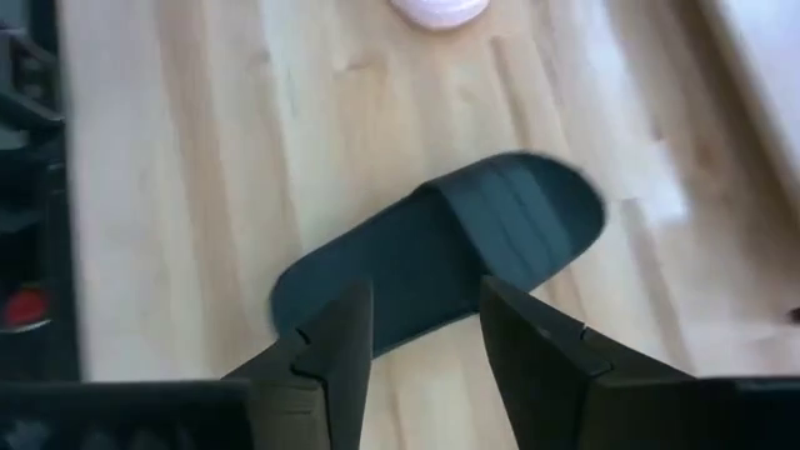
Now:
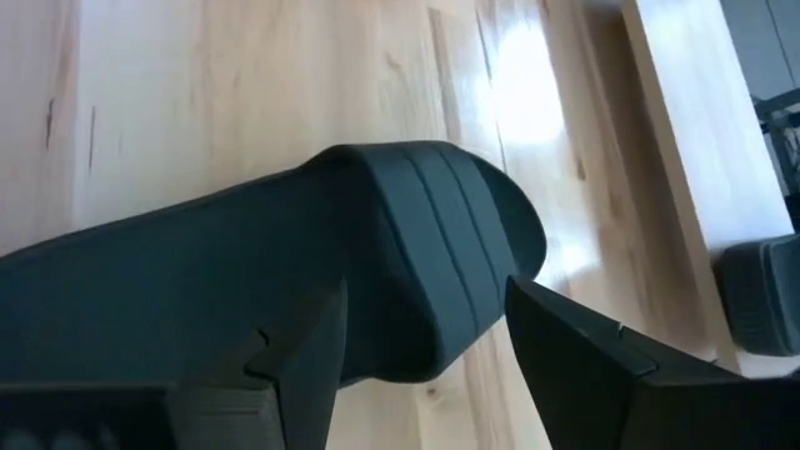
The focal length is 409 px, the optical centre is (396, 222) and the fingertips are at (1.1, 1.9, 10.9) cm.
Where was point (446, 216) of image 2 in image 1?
[501, 212]
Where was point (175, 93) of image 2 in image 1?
[331, 161]
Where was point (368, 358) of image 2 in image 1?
[466, 302]
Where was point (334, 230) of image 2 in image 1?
[432, 231]
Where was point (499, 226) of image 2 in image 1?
[549, 212]
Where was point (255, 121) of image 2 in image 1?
[378, 166]
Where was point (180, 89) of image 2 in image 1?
[334, 158]
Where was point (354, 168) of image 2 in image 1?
[436, 193]
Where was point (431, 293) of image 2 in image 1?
[496, 264]
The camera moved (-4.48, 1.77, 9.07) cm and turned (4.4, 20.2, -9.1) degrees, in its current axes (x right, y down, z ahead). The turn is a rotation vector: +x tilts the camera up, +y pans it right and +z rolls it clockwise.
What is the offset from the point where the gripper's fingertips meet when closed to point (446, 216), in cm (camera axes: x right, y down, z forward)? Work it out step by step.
Same point in image 1: (501, 212)
Lens distortion: small
Corrected for the turn = (501, 212) rotated by (-4.4, -20.2, 9.1) degrees = (353, 248)
Parallax in x = 353 - 446 = -93 px
Pixels from centre = 353 - 396 = -43 px
Depth = (focal length · move right - pixels from centre · move ahead) / parallax = (409 · (-4.48) - (-43) · 9.07) / (-93) = (-1832.32 - (-390.01)) / (-93) = -1442.31 / (-93) = 15.5 cm
Right of the camera = (x - centre x) · depth / focal length = (446 - 396) · 15.5 / 409 = 1.9 cm
Down from the camera = (y - centre y) · depth / focal length = (216 - 222) · 15.5 / 409 = -0.2 cm
From the fingertips = (right, down, depth) - fingertips = (1.9, -0.2, 15.5) - (1.1, 1.9, 10.9) = (0.8, -2.1, 4.6) cm
If I closed now, would that point be between the fingertips? no
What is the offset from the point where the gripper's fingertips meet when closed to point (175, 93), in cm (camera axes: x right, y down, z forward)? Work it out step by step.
Same point in image 1: (331, 161)
Lens distortion: small
Corrected for the turn = (331, 161) rotated by (-4.4, -20.2, 9.1) degrees = (179, 164)
Parallax in y = 164 - 93 = 71 px
Pixels from centre = 164 - 222 = -58 px
Depth = (focal length · move down - pixels from centre · move ahead) / parallax = (409 · 1.77 - (-58) · 9.07) / 71 = (723.93 - (-526.06)) / 71 = 1249.99 / 71 = 17.6 cm
Right of the camera = (x - centre x) · depth / focal length = (175 - 396) · 17.6 / 409 = -9.5 cm
Down from the camera = (y - centre y) · depth / focal length = (93 - 222) · 17.6 / 409 = -5.6 cm
From the fingertips = (right, down, depth) - fingertips = (-9.5, -5.6, 17.6) - (1.1, 1.9, 10.9) = (-10.6, -7.5, 6.7) cm
If I closed now, would that point be between the fingertips? no
